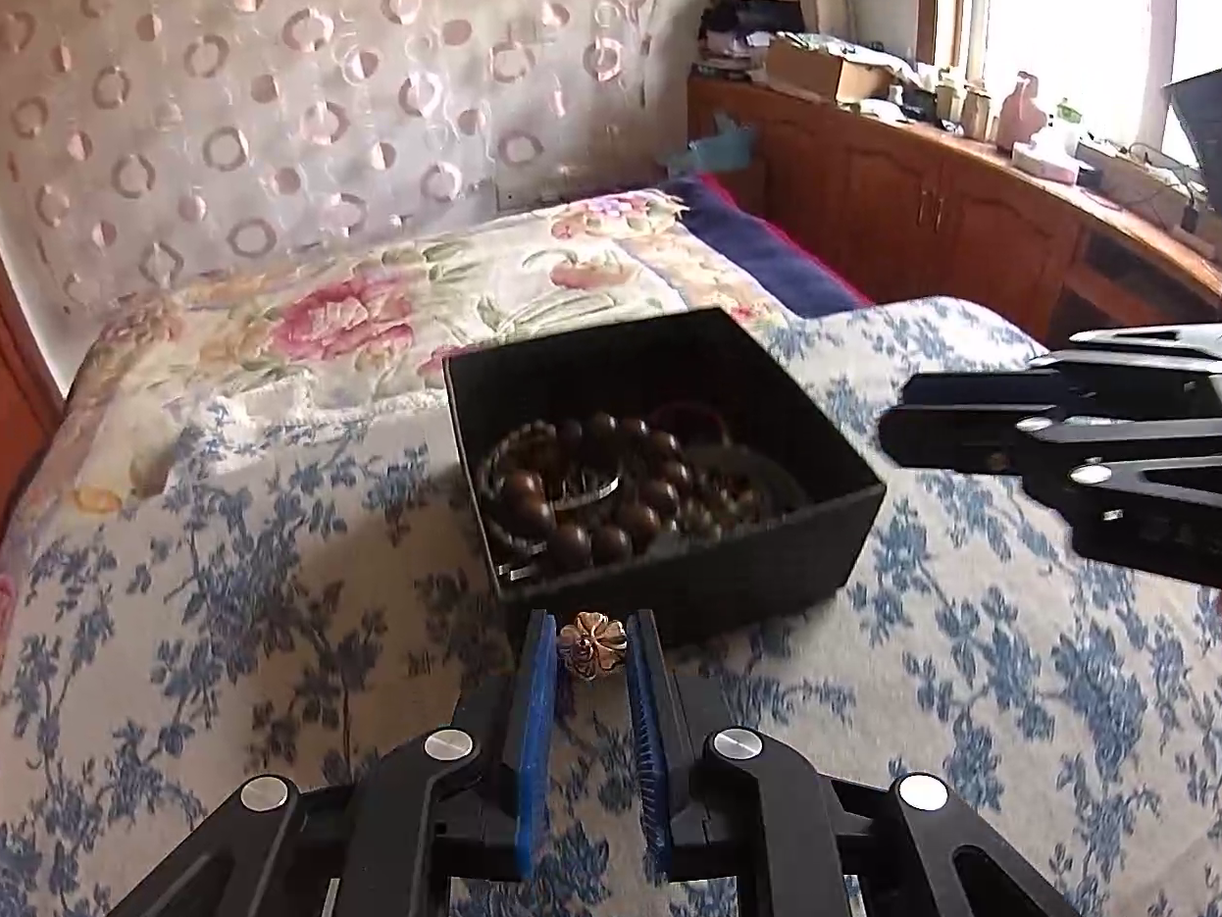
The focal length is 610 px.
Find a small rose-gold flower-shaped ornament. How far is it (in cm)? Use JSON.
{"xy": [591, 643], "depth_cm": 11.3}
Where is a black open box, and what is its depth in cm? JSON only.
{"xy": [697, 573], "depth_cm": 17.4}
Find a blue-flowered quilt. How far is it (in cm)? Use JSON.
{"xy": [987, 695], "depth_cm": 17.9}
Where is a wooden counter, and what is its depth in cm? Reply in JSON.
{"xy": [938, 176], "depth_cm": 115.0}
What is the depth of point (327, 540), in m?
0.25
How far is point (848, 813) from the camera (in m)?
0.07
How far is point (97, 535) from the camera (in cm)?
24.9
